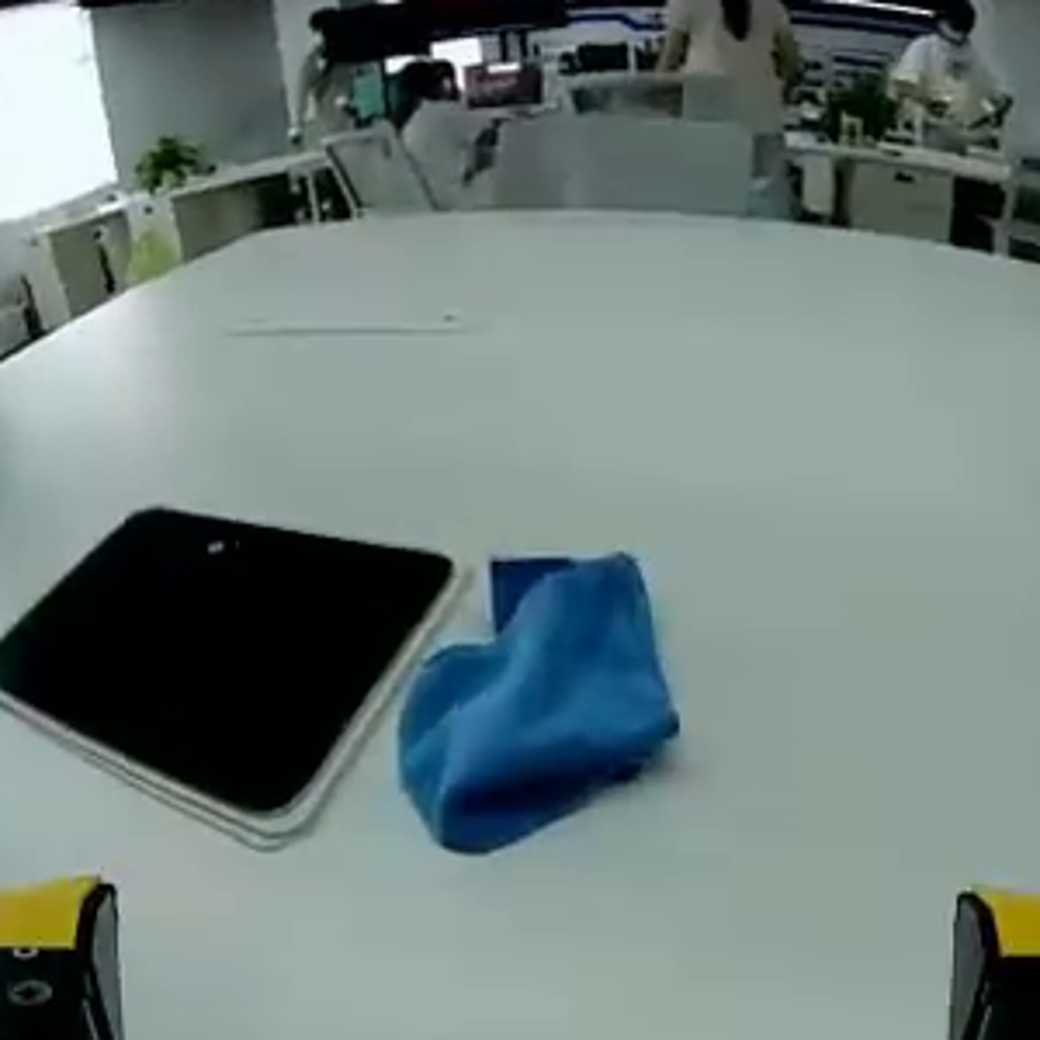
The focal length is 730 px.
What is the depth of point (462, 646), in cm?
28.4
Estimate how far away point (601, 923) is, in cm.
20.2
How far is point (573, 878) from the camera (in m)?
0.21
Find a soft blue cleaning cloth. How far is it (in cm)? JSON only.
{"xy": [514, 726], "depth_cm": 23.9}
